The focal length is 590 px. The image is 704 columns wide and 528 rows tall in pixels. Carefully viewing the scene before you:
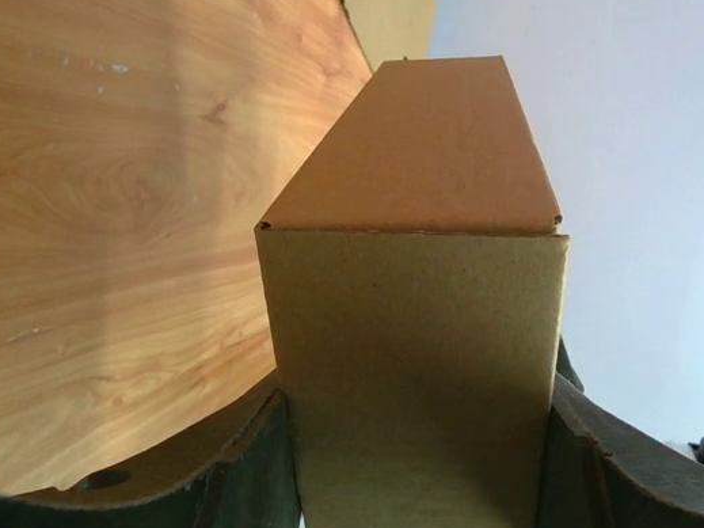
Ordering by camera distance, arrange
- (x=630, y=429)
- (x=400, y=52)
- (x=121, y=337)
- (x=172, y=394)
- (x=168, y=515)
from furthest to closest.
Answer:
(x=400, y=52), (x=172, y=394), (x=121, y=337), (x=630, y=429), (x=168, y=515)

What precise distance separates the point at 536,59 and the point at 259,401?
782 millimetres

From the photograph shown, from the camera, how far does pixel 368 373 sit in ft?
0.34

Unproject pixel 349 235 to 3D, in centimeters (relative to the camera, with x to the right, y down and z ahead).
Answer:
(0.0, -0.4, 9.3)

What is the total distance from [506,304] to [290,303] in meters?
0.04

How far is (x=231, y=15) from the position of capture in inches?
11.90

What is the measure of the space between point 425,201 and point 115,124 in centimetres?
17.5

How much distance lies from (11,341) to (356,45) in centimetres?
37.6

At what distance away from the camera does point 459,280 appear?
0.305 feet

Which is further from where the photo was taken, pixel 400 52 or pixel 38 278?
pixel 400 52

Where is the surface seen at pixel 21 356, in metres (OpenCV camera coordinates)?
(-0.110, 0.031, 0.209)

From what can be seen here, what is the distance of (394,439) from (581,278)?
0.76 metres

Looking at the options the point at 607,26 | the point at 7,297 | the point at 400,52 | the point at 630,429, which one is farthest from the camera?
the point at 607,26

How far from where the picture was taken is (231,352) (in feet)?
1.20

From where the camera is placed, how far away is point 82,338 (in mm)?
237

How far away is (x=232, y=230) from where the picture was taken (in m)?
0.34

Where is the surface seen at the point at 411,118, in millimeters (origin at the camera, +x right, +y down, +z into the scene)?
(15, -35, 142)

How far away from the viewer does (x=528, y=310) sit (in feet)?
0.31

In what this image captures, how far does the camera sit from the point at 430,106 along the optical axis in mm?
149

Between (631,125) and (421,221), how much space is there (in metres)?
0.78

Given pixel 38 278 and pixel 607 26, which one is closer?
pixel 38 278

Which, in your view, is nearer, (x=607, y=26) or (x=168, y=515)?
(x=168, y=515)

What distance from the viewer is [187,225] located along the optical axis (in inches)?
11.70
